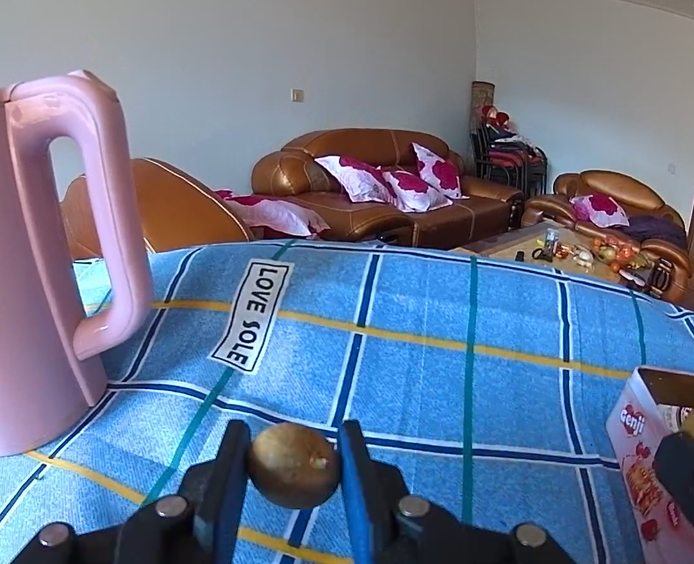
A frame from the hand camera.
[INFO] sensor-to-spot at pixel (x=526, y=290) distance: 0.286 m
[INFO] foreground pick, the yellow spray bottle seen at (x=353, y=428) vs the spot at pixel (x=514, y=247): not in frame
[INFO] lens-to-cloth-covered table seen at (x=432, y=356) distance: 0.258 m
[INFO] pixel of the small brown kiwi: (x=295, y=472)
